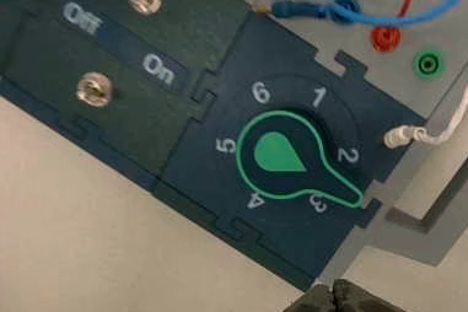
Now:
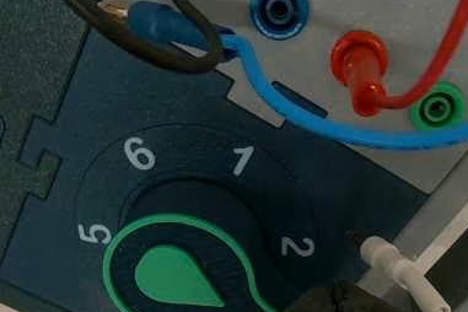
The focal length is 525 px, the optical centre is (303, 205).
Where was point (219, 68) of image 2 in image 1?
[311, 43]
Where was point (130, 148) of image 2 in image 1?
[256, 88]
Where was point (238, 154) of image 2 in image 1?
[317, 93]
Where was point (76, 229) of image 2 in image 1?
[215, 142]
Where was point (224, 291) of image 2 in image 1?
[306, 162]
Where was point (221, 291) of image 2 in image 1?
[305, 162]
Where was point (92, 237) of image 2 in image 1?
[224, 148]
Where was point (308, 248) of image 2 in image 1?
[354, 156]
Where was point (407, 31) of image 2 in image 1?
[411, 22]
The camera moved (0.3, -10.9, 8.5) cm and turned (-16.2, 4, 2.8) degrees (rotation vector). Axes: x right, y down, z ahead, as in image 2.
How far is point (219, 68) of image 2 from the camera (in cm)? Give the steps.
Same point in image 1: (311, 43)
Lens distortion: small
Corrected for the turn = (311, 43) rotated by (16.2, -4, -2.8) degrees = (259, -140)
Disparity in y = -140 − 68 = -208 px
Pixels from centre = -140 − 205 = -345 px
Depth = (focal length × move down − pixels from centre × move ahead) ÷ disparity = (525 × (-10.9) − (-345) × 8.5) ÷ (-208) = (-5722.5 − (-2932.5)) ÷ (-208) = -2790 ÷ (-208) = 13.4 cm
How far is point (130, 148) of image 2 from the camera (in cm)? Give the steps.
Same point in image 1: (256, 88)
Lens distortion: small
Corrected for the turn = (256, 88) rotated by (16.2, -4, -2.8) degrees = (201, -81)
Disparity in y = -81 − 148 = -229 px
Pixels from centre = -81 − 205 = -286 px
Depth = (focal length × move down − pixels from centre × move ahead) ÷ disparity = (525 × (-10.9) − (-286) × 8.5) ÷ (-229) = (-5722.5 − (-2431)) ÷ (-229) = -3291.5 ÷ (-229) = 14.4 cm
